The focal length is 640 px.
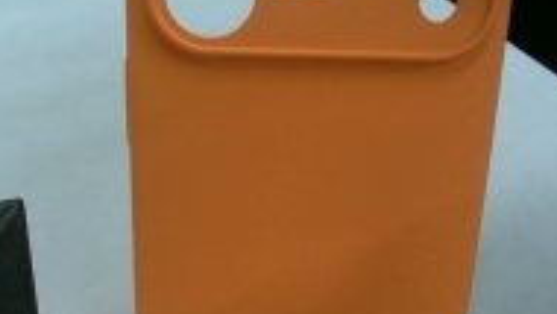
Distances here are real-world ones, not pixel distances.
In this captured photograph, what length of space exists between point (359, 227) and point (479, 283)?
14.7 centimetres

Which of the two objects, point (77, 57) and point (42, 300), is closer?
point (42, 300)

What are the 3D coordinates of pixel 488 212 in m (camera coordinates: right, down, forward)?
(0.096, 0.026, 0.294)

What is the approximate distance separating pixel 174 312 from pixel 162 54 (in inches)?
2.09

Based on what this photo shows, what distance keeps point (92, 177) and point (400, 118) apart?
0.448 ft

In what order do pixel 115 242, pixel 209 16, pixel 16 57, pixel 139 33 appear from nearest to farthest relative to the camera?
pixel 139 33, pixel 115 242, pixel 16 57, pixel 209 16

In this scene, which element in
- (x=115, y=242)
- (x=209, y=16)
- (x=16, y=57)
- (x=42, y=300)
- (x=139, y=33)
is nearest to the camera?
(x=139, y=33)

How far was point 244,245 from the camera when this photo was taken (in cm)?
12.9

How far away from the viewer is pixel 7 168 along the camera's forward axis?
21.6cm

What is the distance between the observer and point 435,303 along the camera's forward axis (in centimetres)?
13.7

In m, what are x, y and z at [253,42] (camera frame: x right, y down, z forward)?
(-0.005, -0.021, 0.121)

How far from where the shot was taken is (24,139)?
0.229m

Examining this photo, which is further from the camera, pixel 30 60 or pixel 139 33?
pixel 30 60

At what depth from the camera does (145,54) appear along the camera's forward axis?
11.9cm

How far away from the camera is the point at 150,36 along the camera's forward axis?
118 mm

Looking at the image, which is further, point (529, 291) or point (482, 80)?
point (529, 291)

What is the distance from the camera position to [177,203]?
4.95 inches

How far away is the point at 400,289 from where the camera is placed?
0.135 meters

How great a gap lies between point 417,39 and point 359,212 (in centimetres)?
3.6

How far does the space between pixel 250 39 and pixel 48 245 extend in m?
0.116

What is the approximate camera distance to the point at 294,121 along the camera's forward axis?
0.124m

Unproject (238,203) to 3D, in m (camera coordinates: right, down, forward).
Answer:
(-0.008, 0.010, 0.127)

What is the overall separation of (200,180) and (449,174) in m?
0.051
